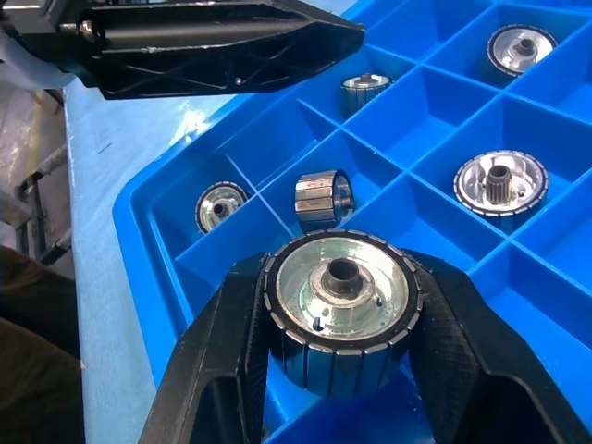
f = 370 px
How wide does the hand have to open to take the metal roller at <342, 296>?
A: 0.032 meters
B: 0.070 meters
A: 0.032 meters
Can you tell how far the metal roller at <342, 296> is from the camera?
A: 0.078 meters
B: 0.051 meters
A: 0.078 meters
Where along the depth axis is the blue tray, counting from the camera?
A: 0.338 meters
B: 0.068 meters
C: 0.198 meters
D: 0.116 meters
C: 0.198 meters
